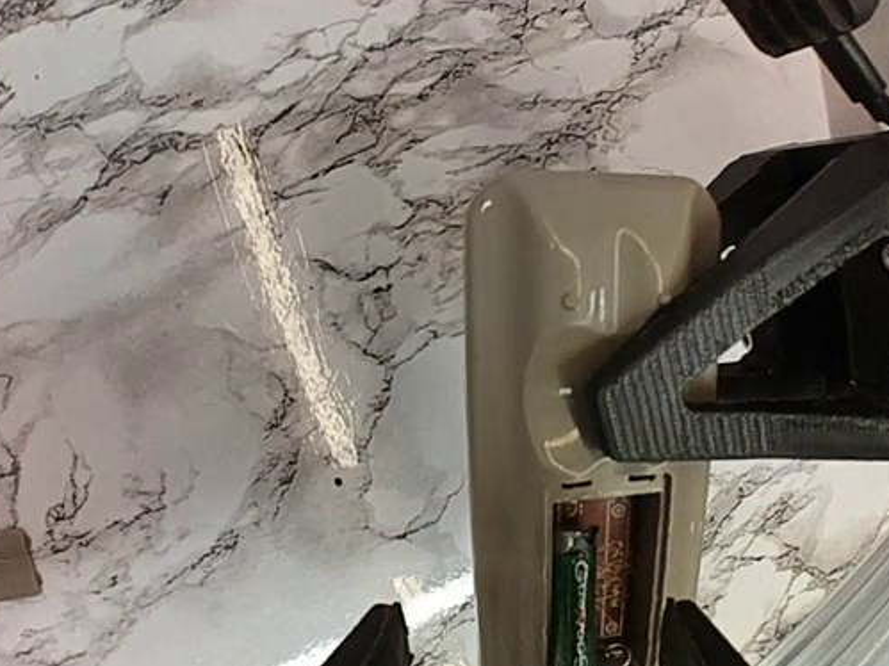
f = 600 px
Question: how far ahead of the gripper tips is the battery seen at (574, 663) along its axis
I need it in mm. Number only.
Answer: 7

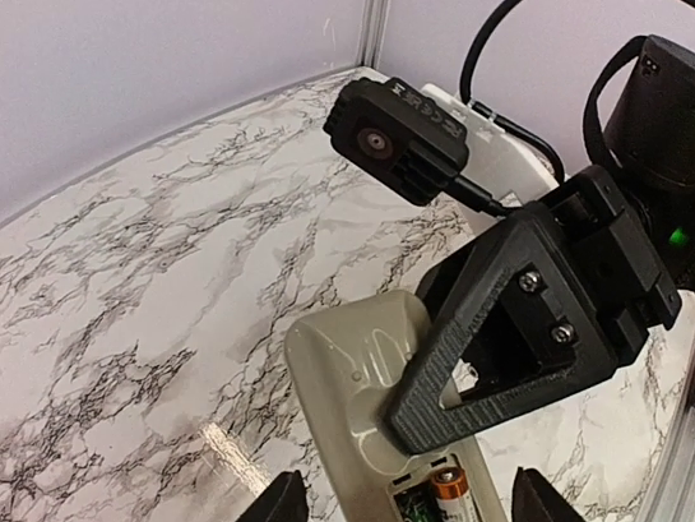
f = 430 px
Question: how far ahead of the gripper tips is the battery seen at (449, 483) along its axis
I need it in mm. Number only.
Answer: 15

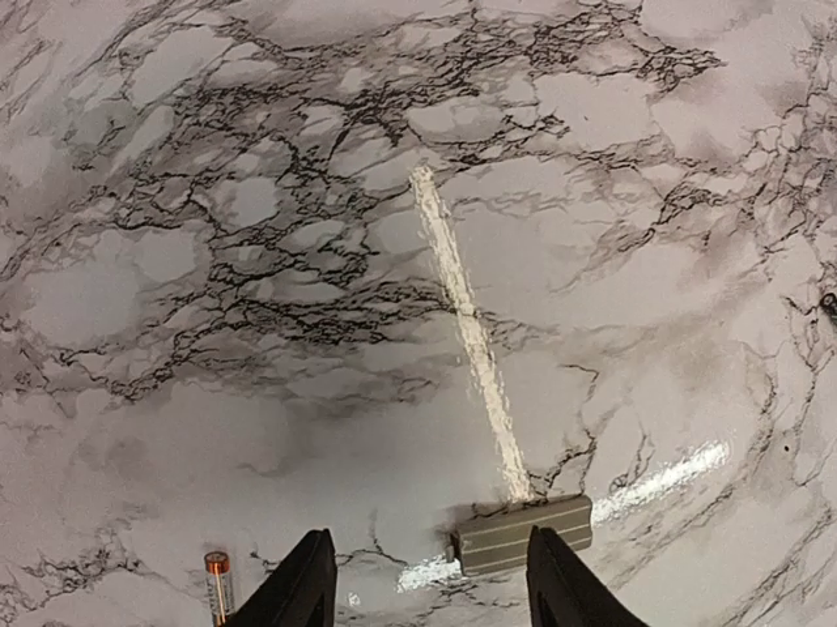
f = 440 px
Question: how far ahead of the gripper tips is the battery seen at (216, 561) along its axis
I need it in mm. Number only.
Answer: 34

